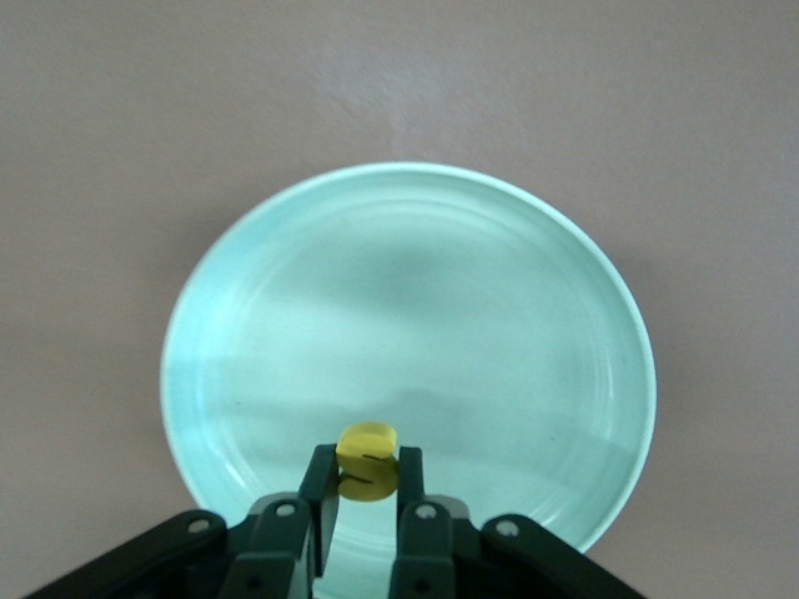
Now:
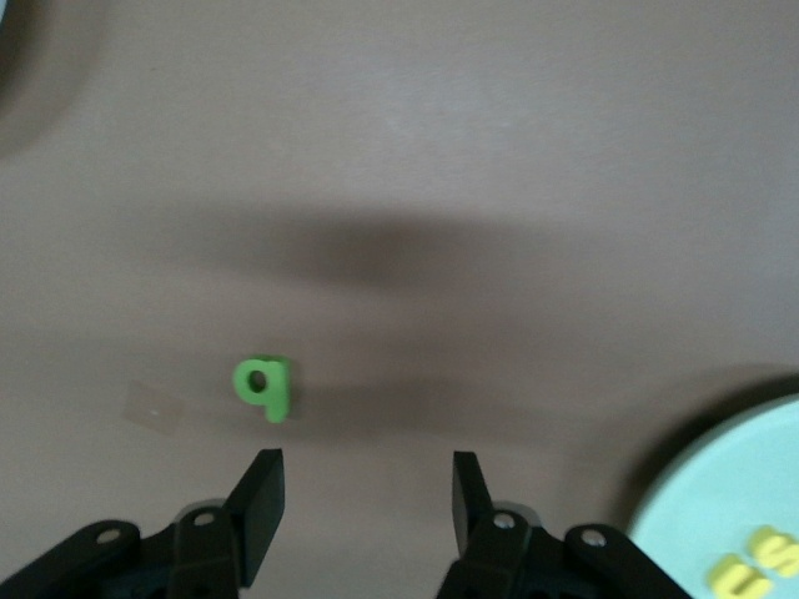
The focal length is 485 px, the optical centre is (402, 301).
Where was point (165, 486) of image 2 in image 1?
out of view
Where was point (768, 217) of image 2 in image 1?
out of view
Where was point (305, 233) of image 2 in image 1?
out of view
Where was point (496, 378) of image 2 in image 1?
[46, 172]
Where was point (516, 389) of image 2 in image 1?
[70, 187]
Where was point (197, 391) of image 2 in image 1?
out of view
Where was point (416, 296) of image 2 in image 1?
out of view
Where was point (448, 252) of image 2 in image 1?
out of view
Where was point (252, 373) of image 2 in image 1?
out of view
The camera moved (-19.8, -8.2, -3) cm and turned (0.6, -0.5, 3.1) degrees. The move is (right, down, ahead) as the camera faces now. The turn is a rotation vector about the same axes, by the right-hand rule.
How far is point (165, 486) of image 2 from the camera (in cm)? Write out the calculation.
In image 1: out of view, so can't triangulate
Depth by eye ≈ 25.7 cm
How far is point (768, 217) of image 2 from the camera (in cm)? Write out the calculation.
In image 1: out of view, so can't triangulate
Depth by eye ≈ 21.3 cm
